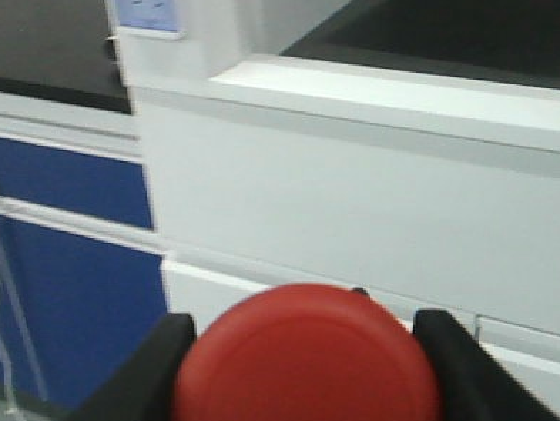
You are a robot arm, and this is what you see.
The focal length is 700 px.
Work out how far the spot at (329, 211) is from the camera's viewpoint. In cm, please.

Roughly 68.6 centimeters.

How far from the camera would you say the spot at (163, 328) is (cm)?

Roughly 11.0 centimeters.

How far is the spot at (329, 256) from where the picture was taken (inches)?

Roughly 28.2 inches.

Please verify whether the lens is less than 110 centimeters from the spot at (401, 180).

Yes.

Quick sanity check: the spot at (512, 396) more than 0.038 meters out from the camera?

Yes.

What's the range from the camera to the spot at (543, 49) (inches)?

Roughly 27.0 inches.

